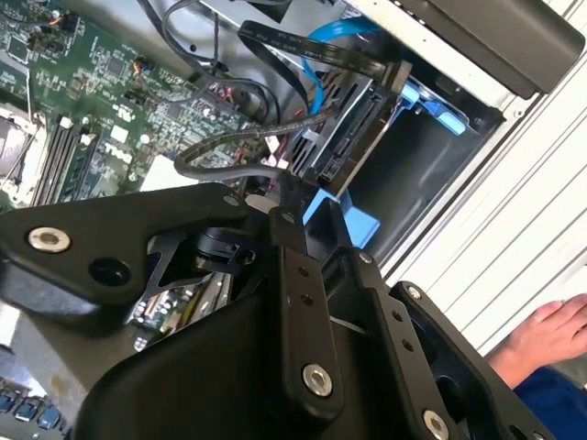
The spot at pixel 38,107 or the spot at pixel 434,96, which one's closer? the spot at pixel 434,96
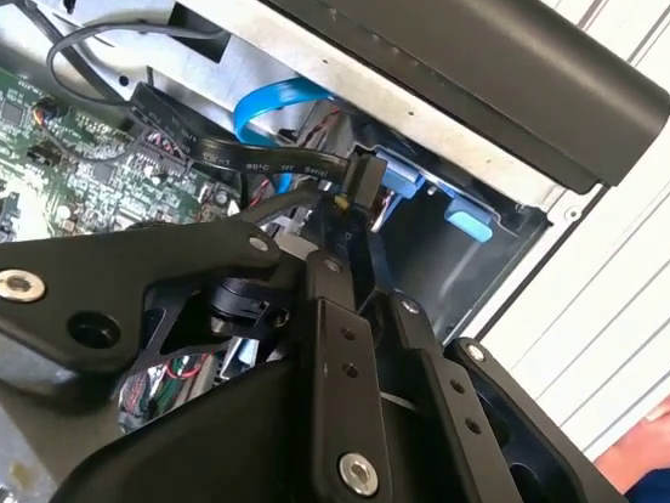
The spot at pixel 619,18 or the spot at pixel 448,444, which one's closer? the spot at pixel 448,444
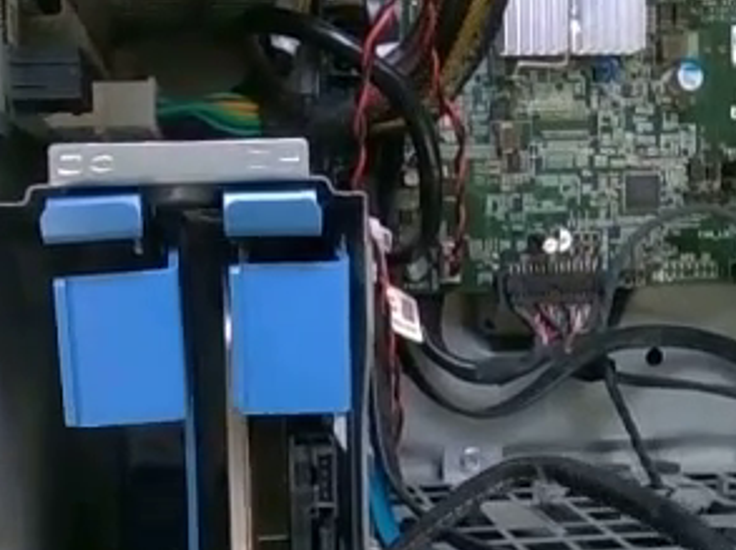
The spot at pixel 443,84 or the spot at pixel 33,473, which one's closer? the spot at pixel 33,473
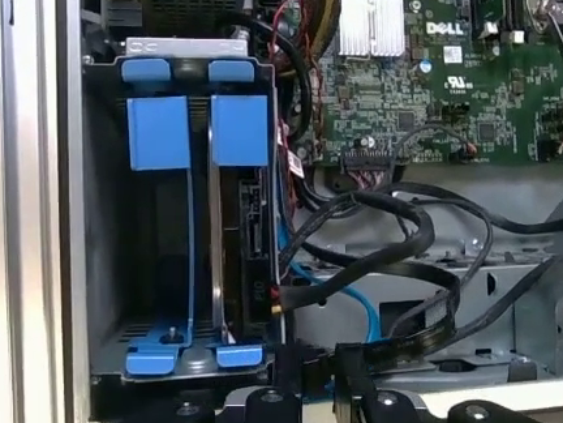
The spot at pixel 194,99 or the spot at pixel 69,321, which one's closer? the spot at pixel 69,321
